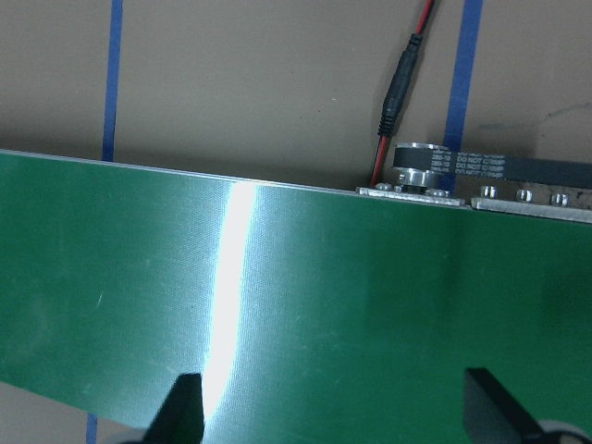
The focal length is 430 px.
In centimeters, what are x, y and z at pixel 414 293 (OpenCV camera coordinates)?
(5.2, 3.4, 19.8)

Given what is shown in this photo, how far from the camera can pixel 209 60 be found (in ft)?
0.95

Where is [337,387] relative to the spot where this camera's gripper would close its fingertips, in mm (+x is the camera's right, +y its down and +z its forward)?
(7, 23, 52)

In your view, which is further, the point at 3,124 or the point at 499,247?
the point at 3,124

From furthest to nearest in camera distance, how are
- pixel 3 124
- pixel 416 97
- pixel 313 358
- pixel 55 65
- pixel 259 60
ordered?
1. pixel 3 124
2. pixel 55 65
3. pixel 259 60
4. pixel 416 97
5. pixel 313 358

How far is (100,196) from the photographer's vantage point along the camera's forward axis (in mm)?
246

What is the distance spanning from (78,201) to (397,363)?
19.9 centimetres

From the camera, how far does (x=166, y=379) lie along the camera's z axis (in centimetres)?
24.1

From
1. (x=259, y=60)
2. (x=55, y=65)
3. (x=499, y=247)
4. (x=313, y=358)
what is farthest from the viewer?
(x=55, y=65)

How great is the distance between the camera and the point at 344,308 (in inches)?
8.20

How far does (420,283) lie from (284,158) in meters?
0.13

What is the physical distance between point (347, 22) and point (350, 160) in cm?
8.4

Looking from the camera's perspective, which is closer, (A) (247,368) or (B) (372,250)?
(B) (372,250)

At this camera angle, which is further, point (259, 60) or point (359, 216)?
point (259, 60)

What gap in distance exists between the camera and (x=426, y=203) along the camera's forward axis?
7.58 inches

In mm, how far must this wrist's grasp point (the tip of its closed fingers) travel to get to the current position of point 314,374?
58

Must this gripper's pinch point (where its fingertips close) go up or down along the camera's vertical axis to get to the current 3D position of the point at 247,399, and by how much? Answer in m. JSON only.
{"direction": "down", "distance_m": 0.035}

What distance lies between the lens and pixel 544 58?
231mm

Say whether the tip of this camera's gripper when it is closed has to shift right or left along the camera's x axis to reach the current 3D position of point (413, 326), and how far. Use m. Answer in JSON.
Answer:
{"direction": "right", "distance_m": 0.042}

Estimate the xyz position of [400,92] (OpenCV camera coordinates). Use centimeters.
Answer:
(5.7, -7.4, 24.7)

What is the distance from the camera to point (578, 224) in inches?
6.89

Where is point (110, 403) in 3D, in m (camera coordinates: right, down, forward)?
(-0.113, 0.109, 0.252)

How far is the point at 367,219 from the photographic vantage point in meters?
0.20

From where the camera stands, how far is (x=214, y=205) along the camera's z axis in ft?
0.74

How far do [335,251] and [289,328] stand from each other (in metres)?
0.05

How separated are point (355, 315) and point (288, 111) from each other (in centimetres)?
14.0

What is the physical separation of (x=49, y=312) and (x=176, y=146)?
0.439 ft
